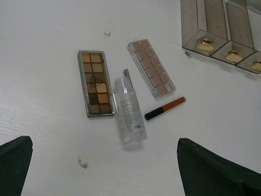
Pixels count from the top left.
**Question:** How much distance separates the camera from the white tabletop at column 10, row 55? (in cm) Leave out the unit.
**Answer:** 39.9

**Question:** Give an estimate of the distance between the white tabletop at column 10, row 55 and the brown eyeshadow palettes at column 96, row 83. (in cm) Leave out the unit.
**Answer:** 15.5

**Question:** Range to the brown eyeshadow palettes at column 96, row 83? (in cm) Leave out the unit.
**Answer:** 43.8

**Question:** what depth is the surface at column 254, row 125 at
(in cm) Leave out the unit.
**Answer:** 57.0

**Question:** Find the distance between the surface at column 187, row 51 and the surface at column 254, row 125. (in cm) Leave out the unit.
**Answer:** 22.9

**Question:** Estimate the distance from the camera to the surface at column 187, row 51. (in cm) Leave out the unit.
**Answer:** 58.1

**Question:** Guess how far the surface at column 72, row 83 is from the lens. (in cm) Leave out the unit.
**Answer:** 42.6

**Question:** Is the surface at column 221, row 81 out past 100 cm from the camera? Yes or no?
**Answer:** no

